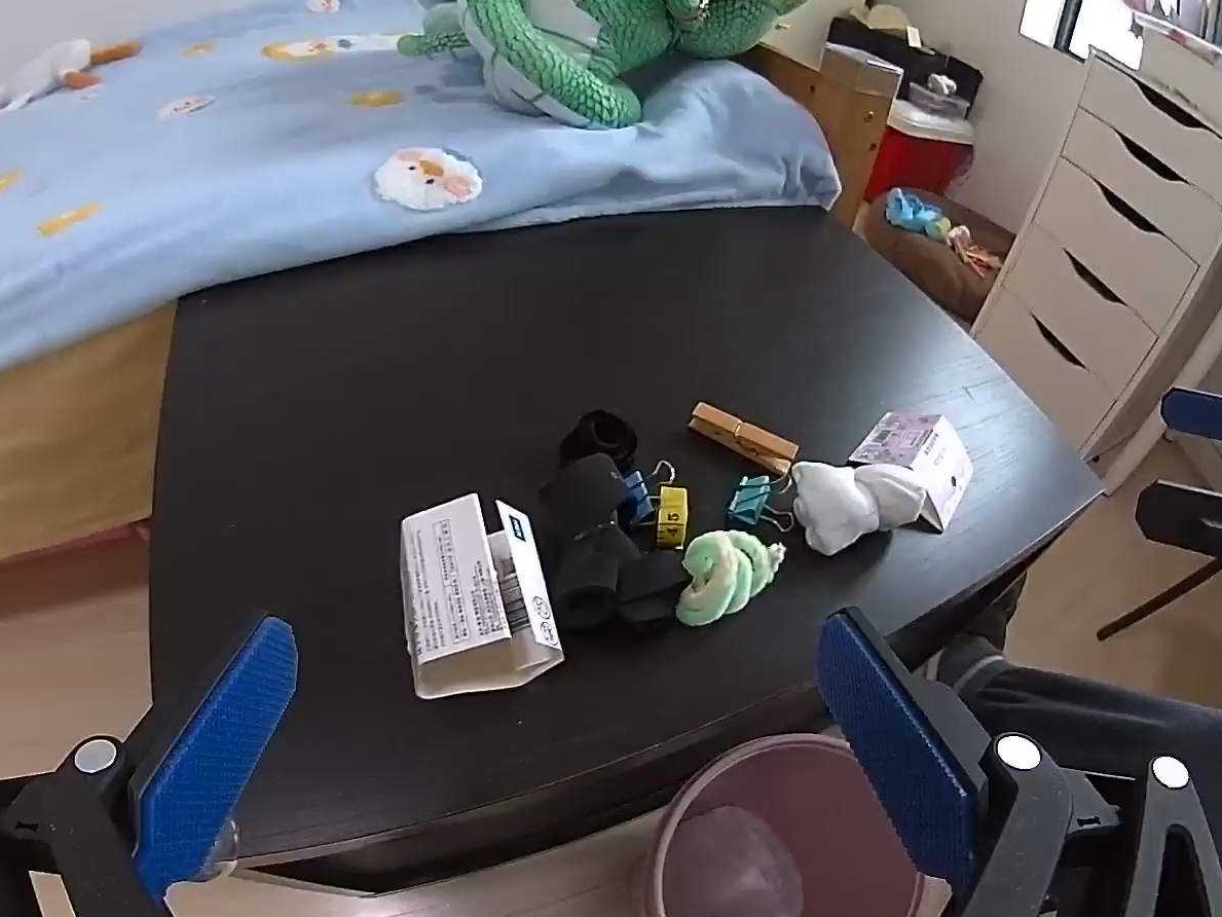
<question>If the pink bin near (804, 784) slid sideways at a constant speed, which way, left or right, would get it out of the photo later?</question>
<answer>Left</answer>
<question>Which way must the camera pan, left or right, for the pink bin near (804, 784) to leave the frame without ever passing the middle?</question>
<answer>Left</answer>
